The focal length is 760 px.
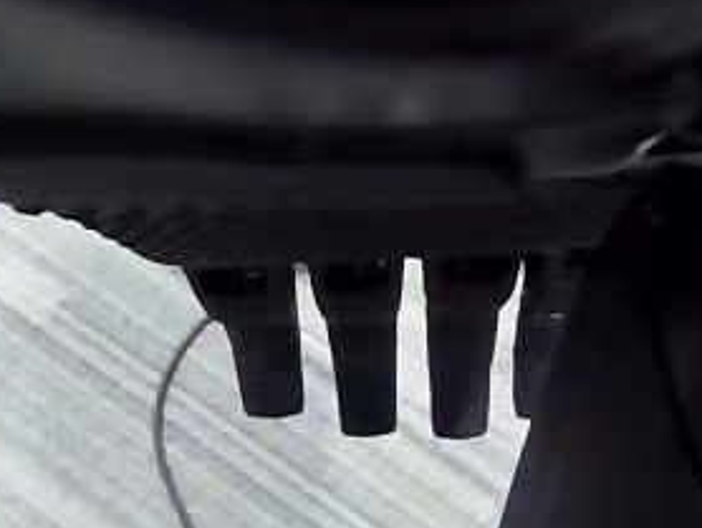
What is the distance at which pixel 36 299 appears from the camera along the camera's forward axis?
620 millimetres

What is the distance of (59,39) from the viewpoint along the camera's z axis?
0.160 feet

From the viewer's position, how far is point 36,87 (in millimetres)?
50

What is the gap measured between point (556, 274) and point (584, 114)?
81 mm

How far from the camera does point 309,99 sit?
1.96 inches

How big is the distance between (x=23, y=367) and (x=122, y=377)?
0.071 metres

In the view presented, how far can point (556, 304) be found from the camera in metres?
0.132

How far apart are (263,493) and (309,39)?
54.8 cm

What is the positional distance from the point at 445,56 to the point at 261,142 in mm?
13

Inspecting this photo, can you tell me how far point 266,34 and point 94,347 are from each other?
591 millimetres

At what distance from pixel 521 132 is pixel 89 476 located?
57.3 cm

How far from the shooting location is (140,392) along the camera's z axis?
1.928ft

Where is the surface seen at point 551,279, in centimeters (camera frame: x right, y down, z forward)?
(3.5, 0.3, 13.1)

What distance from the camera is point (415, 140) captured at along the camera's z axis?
0.167 ft

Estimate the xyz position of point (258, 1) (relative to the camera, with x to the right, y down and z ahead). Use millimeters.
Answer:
(-5, -14, 46)

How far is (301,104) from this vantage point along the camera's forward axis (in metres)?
0.050

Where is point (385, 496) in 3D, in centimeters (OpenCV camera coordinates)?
(2.6, 17.5, 55.7)

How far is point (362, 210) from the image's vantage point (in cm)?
6.7
